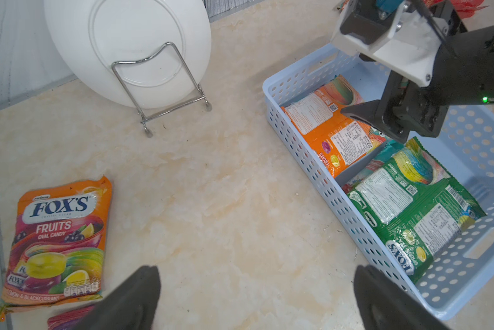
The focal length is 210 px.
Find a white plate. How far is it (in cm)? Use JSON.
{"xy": [123, 3], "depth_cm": 25.3}
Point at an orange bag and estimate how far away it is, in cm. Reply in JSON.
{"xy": [55, 263], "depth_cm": 28.2}
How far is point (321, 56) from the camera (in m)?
0.342
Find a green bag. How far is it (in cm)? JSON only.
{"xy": [411, 200], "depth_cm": 29.2}
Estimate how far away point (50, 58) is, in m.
0.393
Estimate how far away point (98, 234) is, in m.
0.303
